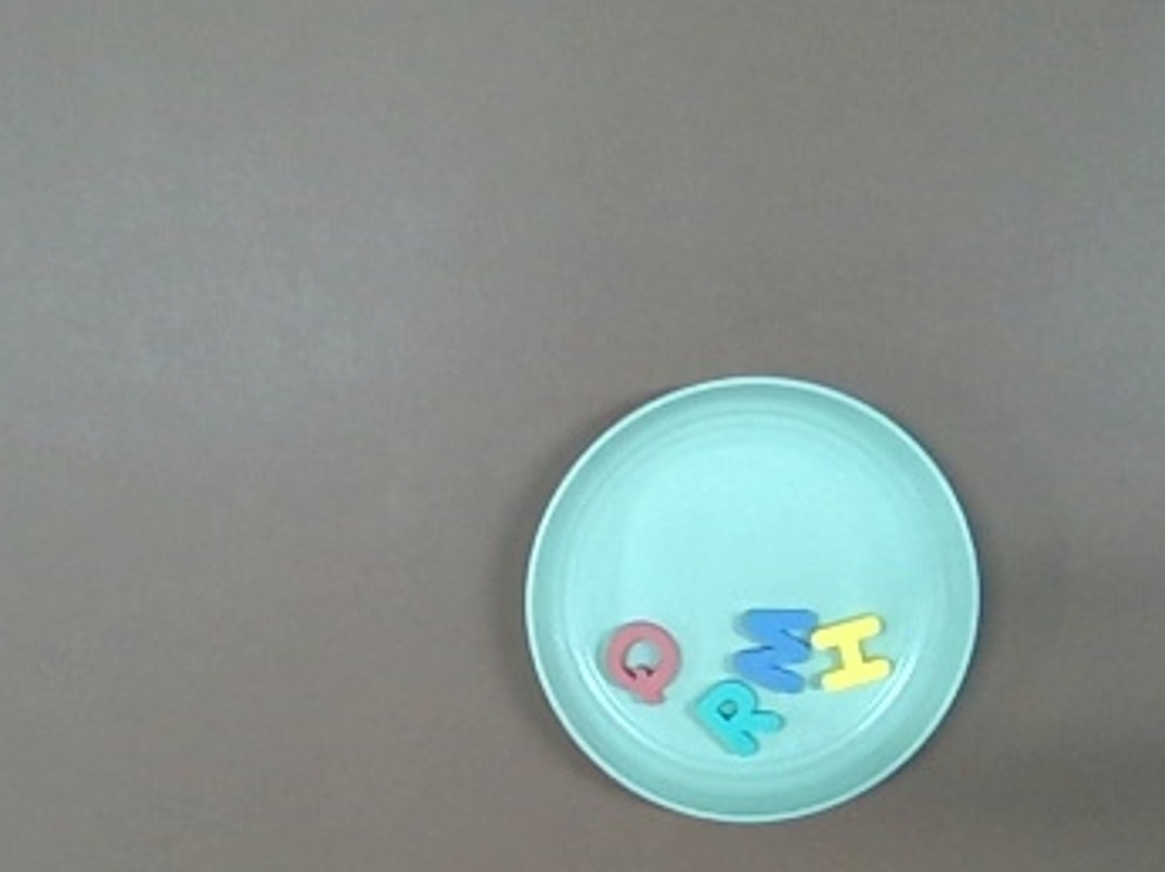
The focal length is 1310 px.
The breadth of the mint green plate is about 7.8 in.
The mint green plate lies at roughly 23.3 in from the camera.
